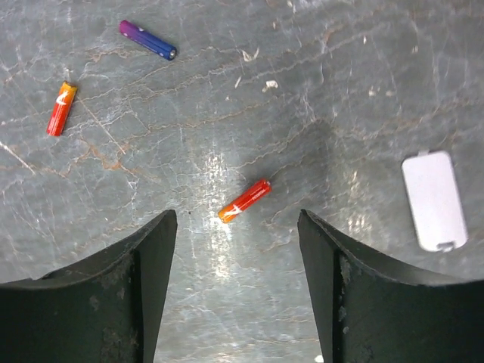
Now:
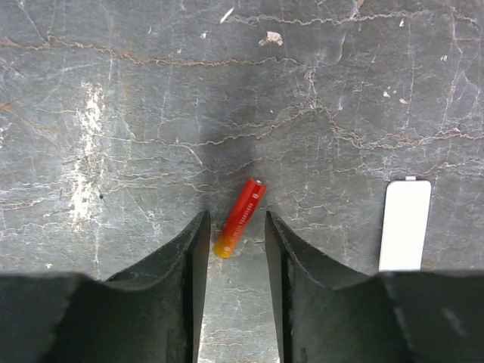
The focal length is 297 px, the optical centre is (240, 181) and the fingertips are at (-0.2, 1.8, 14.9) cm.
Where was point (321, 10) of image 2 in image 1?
[298, 56]
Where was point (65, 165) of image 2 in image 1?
[167, 196]
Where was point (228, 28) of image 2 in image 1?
[240, 89]
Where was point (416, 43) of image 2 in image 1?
[383, 48]
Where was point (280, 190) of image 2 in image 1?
[307, 186]
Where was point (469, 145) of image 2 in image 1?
[477, 110]
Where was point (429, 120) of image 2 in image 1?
[422, 101]
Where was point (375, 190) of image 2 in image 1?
[391, 170]
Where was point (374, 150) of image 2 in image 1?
[377, 139]
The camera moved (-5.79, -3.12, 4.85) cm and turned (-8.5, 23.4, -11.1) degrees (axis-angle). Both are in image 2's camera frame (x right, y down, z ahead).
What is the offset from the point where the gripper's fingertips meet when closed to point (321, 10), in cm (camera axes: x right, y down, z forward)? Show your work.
Match in image 1: (298, 56)
Lens distortion: small
With the camera's turn undone = (298, 56) rotated by (8.5, -23.4, 11.1) degrees = (205, 5)
Disparity in x = 205 − 321 = -116 px
Pixels from centre = 205 − 240 = -35 px
Depth = (focal length × move right − pixels from centre × move ahead) ÷ disparity = (297 × (-5.79) − (-35) × 4.85) ÷ (-116) = (-1719.63 − (-169.75)) ÷ (-116) = -1549.88 ÷ (-116) = 13.4 cm
Right of the camera = (x − centre x) × depth ÷ focal length = (321 − 240) × 13.4 ÷ 297 = 3.7 cm
Down from the camera = (y − centre y) × depth ÷ focal length = (10 − 181) × 13.4 ÷ 297 = -7.7 cm
Offset = (right, down, depth) − fingertips = (3.7, -7.7, 13.4) − (-0.2, 1.8, 14.9) = (3.9, -9.5, -1.5) cm
Between the fingers? no
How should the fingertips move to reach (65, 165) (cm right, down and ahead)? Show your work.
Match in image 1: (167, 196)
Lens distortion: small
With the camera's turn undone = (167, 196) rotated by (8.5, -23.4, 11.1) degrees = (17, 118)
Disparity in x = 17 − 65 = -48 px
Pixels from centre = 17 − 240 = -223 px
Depth = (focal length × move right − pixels from centre × move ahead) ÷ disparity = (297 × (-5.79) − (-223) × 4.85) ÷ (-48) = (-1719.63 − (-1081.55)) ÷ (-48) = -638.08 ÷ (-48) = 13.3 cm
Right of the camera = (x − centre x) × depth ÷ focal length = (65 − 240) × 13.3 ÷ 297 = -7.8 cm
Down from the camera = (y − centre y) × depth ÷ focal length = (165 − 181) × 13.3 ÷ 297 = -0.7 cm
Offset = (right, down, depth) − fingertips = (-7.8, -0.7, 13.3) − (-0.2, 1.8, 14.9) = (-7.6, -2.5, -1.6) cm
Between the fingers? no
